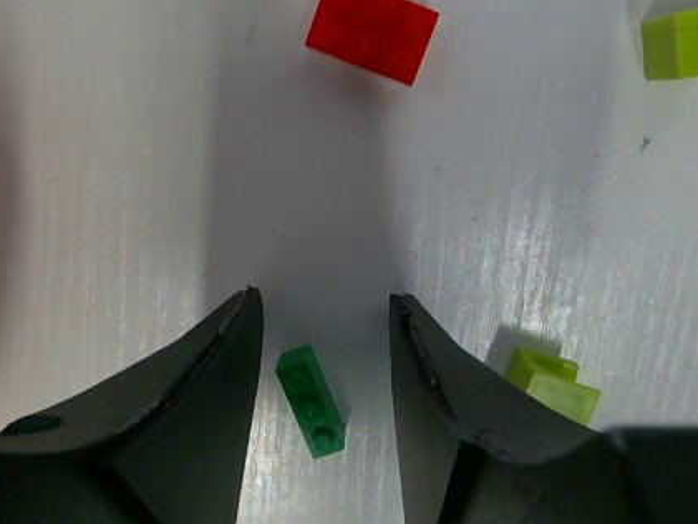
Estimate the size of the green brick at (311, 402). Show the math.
Actual size ≈ 2.7 cm
Opposite edges: (290, 352), (333, 453)
Apparent size = √((333 - 290)² + (453 - 352)²) = 110 px
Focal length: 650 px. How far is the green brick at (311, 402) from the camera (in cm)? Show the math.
Distance = focal length · actual size / apparent size = 650 · 2.7 / 110 = 16.0 cm
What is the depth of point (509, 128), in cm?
14.3
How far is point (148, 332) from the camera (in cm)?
15.4
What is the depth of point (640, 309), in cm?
15.1
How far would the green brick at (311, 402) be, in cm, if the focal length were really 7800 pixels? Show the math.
Distance = focal length · actual size / apparent size = 7800 · 2.7 / 110 = 191.5 cm
